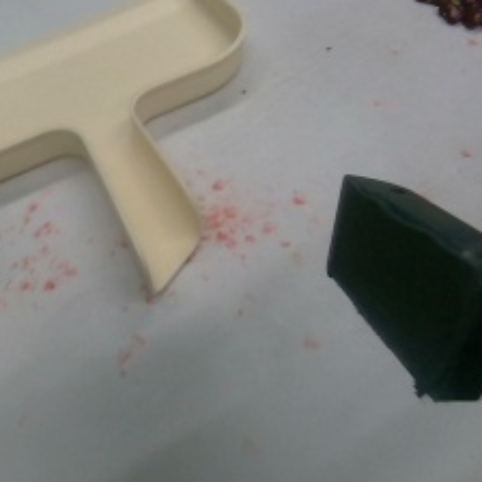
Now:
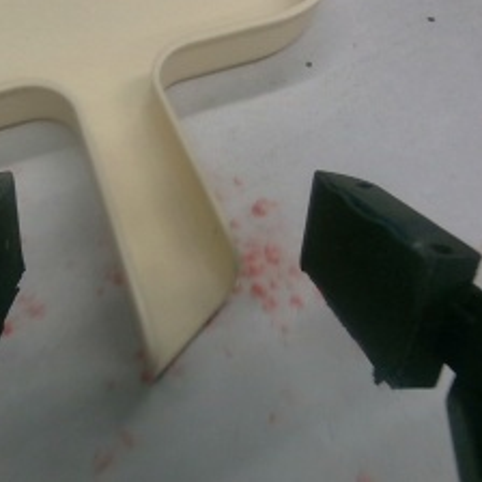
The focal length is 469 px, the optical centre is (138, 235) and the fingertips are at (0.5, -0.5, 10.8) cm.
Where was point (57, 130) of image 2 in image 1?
[75, 161]
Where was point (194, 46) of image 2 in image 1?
[158, 89]
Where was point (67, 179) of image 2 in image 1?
[84, 190]
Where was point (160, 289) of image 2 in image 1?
[154, 245]
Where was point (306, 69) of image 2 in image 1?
[242, 95]
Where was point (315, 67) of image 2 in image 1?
[248, 93]
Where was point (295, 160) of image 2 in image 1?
[240, 152]
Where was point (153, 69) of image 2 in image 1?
[130, 107]
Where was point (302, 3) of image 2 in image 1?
[228, 48]
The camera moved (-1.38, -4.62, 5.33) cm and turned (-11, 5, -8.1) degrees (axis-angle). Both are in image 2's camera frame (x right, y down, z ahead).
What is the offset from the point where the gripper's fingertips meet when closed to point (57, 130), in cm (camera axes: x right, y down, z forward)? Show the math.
Match in image 1: (75, 161)
Lens distortion: small
Without the rotation = (75, 161) rotated by (11, -5, 8.1) degrees = (47, 51)
Parallax in y = 51 − 130 = -79 px
Pixels from centre = 51 − 235 = -184 px
Depth = (focal length × move down − pixels from centre × move ahead) ÷ parallax = (469 × (-4.62) − (-184) × 5.33) ÷ (-79) = (-2166.78 − (-980.72)) ÷ (-79) = -1186.06 ÷ (-79) = 15.0 cm
Right of the camera = (x − centre x) × depth ÷ focal length = (57 − 138) × 15.0 ÷ 469 = -2.6 cm
Down from the camera = (y − centre y) × depth ÷ focal length = (130 − 235) × 15.0 ÷ 469 = -3.4 cm
From the fingertips = (right, down, depth) − fingertips = (-2.6, -3.4, 15.0) − (0.5, -0.5, 10.8) = (-3.1, -2.9, 4.2) cm
Between the fingers? no
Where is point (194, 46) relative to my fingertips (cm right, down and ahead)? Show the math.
Match in image 1: (158, 89)
Lens distortion: small
Without the rotation = (158, 89) rotated by (11, -5, 8.1) degrees = (146, -15)
Parallax in y = -15 − 46 = -61 px
Pixels from centre = -15 − 235 = -250 px
Depth = (focal length × move down − pixels from centre × move ahead) ÷ parallax = (469 × (-4.62) − (-250) × 5.33) ÷ (-61) = (-2166.78 − (-1332.5)) ÷ (-61) = -834.28 ÷ (-61) = 13.7 cm
Right of the camera = (x − centre x) × depth ÷ focal length = (194 − 138) × 13.7 ÷ 469 = 1.6 cm
Down from the camera = (y − centre y) × depth ÷ focal length = (46 − 235) × 13.7 ÷ 469 = -5.5 cm
From the fingertips = (right, down, depth) − fingertips = (1.6, -5.5, 13.7) − (0.5, -0.5, 10.8) = (1.1, -5.0, 2.9) cm
Between the fingers? no
